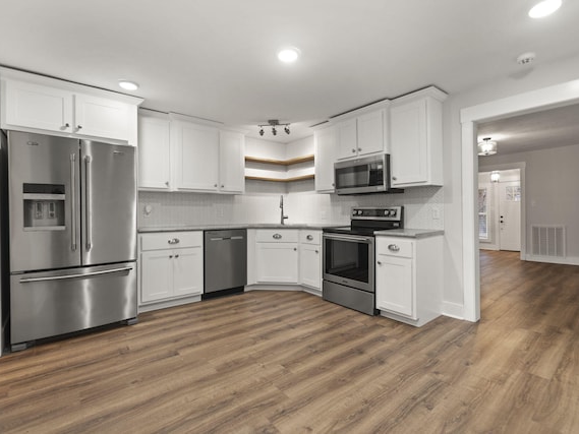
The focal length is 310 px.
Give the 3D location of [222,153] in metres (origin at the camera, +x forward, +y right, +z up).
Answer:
(4.21, -0.90, 0.85)

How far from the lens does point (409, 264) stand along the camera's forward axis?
2.85 metres

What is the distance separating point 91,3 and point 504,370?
11.3ft

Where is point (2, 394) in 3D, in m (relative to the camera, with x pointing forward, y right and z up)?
(1.89, -1.70, -1.06)

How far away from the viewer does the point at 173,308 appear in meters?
3.54

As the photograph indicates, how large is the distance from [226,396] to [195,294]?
201 centimetres

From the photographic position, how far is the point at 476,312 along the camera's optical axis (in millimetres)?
2972

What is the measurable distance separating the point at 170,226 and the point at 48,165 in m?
1.56

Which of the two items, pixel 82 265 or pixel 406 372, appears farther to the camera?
pixel 82 265

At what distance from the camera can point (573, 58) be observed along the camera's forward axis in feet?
7.76

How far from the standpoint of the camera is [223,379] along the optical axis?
202 centimetres

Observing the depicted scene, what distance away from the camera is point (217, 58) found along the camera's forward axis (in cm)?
246

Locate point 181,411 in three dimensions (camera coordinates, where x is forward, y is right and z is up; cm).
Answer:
(171, -59, -106)

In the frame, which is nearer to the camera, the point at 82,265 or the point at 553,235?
the point at 82,265

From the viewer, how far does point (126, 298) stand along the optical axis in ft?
9.82

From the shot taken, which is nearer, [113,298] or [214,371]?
[214,371]

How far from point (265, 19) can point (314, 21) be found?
1.04 feet

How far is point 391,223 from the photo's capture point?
3.55 m

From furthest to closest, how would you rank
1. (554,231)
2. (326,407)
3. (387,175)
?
1. (554,231)
2. (387,175)
3. (326,407)

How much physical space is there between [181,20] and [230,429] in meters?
2.36

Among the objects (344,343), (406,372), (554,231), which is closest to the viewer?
(406,372)

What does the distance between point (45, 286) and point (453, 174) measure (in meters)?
3.81

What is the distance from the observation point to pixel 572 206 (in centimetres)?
601
